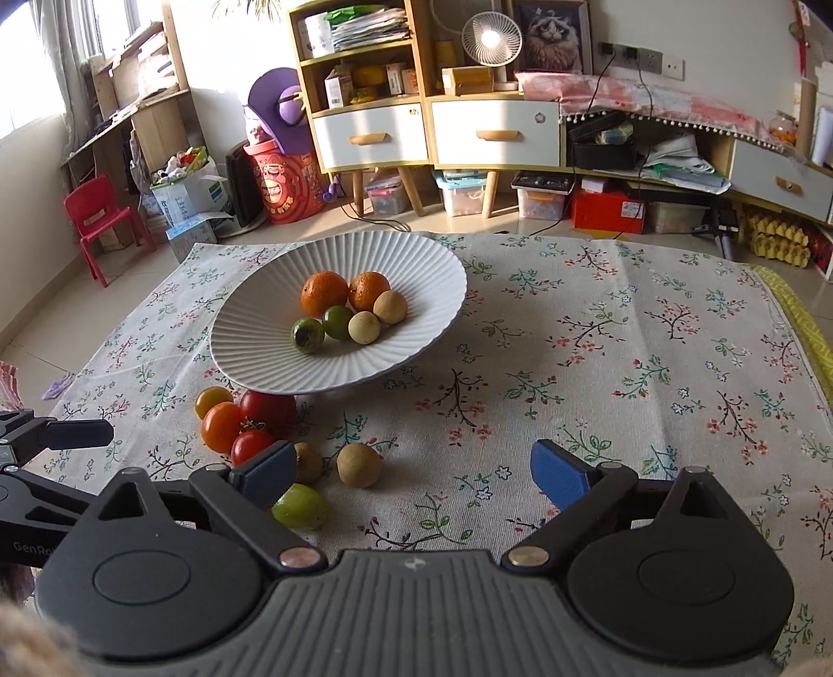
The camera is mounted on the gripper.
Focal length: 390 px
Suppose a sheet of paper hides the photo's right half. Would most of the white ribbed plate located at column 253, row 349 be hidden? Return JSON.
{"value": "no"}
In a per-half count of items, which half's total, left or right, does the floral cloth located at column 657, row 360 not add to? Return JSON.
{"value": "left"}
